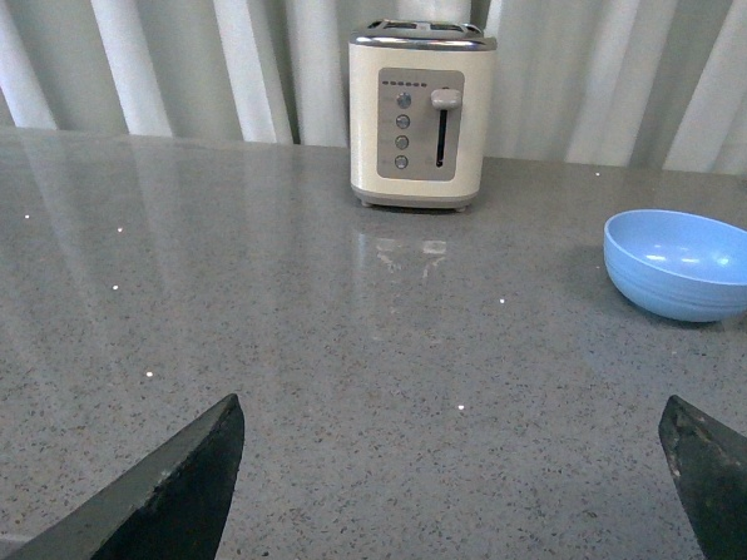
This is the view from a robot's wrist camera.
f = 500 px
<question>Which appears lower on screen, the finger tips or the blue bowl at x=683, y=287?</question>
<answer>the finger tips</answer>
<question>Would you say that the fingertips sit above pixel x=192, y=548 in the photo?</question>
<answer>yes</answer>
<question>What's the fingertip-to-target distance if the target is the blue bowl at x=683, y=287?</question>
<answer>32.5 centimeters</answer>
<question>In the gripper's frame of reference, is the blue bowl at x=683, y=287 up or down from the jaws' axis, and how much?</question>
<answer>down 9.7 centimeters</answer>
